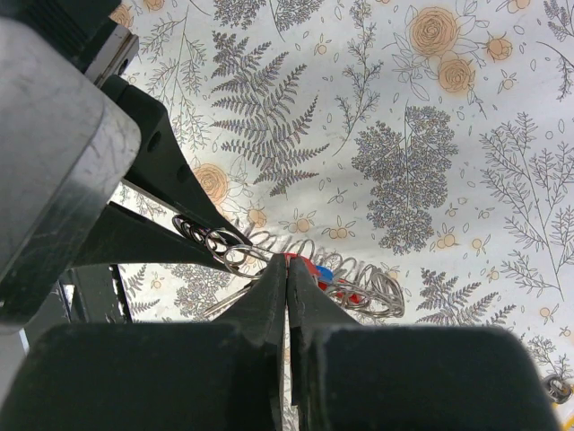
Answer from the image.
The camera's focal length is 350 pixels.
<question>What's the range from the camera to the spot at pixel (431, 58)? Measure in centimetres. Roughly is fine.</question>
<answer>29</answer>
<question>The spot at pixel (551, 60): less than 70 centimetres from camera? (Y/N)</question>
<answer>Y.</answer>
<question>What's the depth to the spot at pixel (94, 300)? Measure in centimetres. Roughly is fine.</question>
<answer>37</answer>
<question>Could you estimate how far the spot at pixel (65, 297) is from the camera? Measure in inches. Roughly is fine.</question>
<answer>15</answer>
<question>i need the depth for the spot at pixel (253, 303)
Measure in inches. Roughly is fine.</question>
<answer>4</answer>
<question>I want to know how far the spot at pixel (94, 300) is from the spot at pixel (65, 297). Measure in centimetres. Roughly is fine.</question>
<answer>3</answer>
